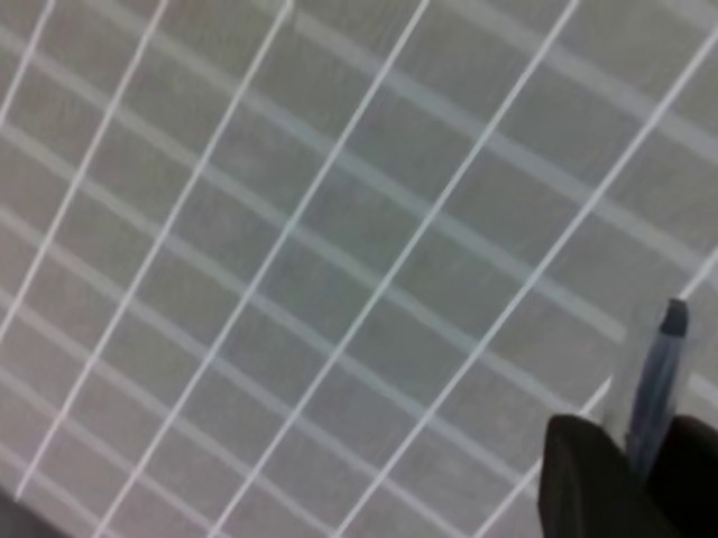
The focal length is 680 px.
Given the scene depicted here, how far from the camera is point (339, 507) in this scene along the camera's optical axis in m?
0.317

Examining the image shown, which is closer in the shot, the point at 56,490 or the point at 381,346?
the point at 381,346

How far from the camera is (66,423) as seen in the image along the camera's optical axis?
0.345 m

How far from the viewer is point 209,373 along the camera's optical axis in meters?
0.319

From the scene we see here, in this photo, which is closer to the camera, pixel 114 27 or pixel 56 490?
pixel 114 27

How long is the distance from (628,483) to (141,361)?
0.278 metres

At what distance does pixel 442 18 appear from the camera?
264mm

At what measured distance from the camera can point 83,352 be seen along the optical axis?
334mm

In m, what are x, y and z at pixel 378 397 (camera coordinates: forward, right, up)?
(0.301, 0.014, -0.048)

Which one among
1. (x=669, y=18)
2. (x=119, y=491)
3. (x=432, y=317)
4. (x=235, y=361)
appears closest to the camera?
(x=669, y=18)

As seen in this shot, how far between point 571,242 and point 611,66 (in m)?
0.066

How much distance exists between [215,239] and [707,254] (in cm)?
19.9

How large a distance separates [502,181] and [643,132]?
0.174ft

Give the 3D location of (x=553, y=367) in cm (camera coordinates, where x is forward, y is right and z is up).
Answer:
(28.0, 8.4, -3.2)

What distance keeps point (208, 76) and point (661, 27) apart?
17.7 cm

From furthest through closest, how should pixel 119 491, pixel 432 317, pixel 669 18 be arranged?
pixel 119 491 → pixel 432 317 → pixel 669 18

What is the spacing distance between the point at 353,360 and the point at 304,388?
27 mm

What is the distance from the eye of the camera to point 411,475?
30.5cm

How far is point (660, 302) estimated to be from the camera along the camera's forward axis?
0.265 m

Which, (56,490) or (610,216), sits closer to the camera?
(610,216)

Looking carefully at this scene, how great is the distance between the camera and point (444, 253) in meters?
0.281

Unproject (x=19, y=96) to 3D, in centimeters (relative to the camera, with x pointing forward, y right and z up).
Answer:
(31.3, -14.9, 8.7)

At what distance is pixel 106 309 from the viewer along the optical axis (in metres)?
0.326
